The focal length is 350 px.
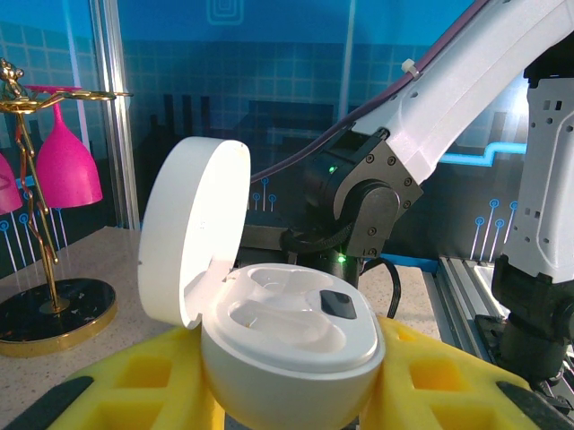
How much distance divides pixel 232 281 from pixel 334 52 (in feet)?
2.179

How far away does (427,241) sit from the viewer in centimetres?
72.2

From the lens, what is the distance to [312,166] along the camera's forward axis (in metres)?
0.287

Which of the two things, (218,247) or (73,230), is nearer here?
(218,247)

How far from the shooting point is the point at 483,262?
702 mm

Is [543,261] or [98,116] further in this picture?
[98,116]

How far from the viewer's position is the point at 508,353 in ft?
1.348

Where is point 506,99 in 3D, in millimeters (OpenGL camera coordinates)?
(389, 204, -613)

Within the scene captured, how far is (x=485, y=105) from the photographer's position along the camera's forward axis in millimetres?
252

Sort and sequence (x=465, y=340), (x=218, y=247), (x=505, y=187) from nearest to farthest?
(x=218, y=247), (x=465, y=340), (x=505, y=187)

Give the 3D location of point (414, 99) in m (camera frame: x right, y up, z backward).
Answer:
(0.091, 0.081, -0.246)

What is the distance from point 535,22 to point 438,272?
1.744 feet

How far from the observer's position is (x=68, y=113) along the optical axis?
67.7cm

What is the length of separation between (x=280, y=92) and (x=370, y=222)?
20.79 inches

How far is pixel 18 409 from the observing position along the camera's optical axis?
350mm

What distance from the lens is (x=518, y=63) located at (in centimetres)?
24.6

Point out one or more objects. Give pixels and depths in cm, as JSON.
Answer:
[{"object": "open charging case", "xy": [287, 346], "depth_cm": 6.3}]
